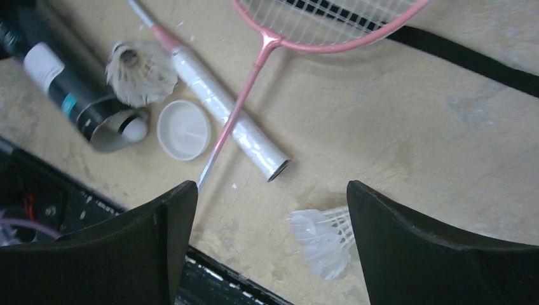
[request] The shuttlecock at (141, 73) or the black strap at (414, 37): which one is nearer the fingertips?
[reply] the black strap
[request] Lateral shift needed to align the end effector with the white round lid at (184, 129) (centimetres)?
[reply] left: 9.9 cm
[request] how far ahead of the gripper tips is the white round lid at (184, 129) along its axis
(Unit: centimetres)
[reply] 13.5 cm
